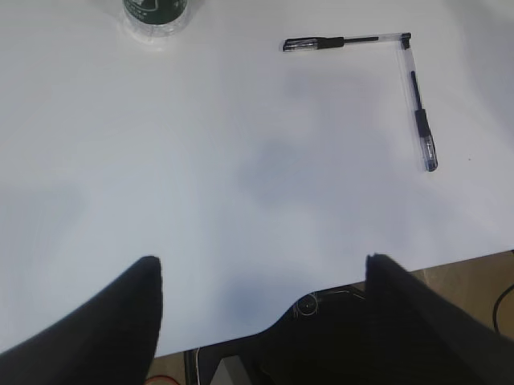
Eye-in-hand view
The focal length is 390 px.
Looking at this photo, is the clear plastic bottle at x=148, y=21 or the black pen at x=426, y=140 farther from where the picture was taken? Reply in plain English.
The more distant is the black pen.

